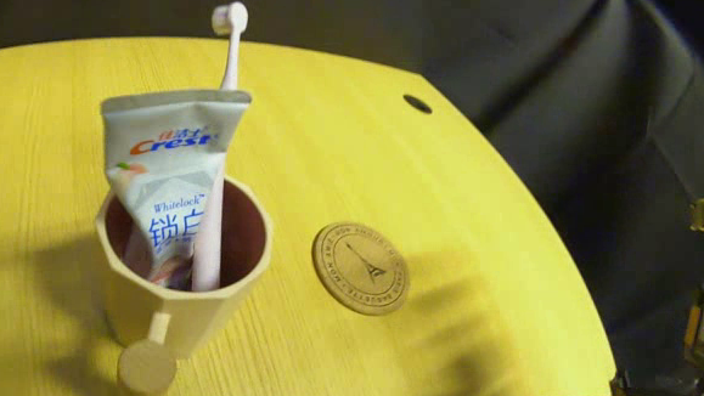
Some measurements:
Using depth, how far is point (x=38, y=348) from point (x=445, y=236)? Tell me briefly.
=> Straight line: 38 centimetres.
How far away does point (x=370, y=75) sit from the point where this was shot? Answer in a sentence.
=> It's 65 centimetres away.
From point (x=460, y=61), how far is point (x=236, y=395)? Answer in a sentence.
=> My estimate is 74 centimetres.
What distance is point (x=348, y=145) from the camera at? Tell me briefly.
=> Approximately 44 centimetres.
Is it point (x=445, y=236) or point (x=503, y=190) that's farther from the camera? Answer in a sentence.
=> I'd go with point (x=503, y=190).
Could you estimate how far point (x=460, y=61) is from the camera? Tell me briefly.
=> Roughly 71 centimetres from the viewpoint.
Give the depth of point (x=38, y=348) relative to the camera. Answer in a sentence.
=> I'd say 14 centimetres.
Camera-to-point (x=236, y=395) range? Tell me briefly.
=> Around 19 centimetres.
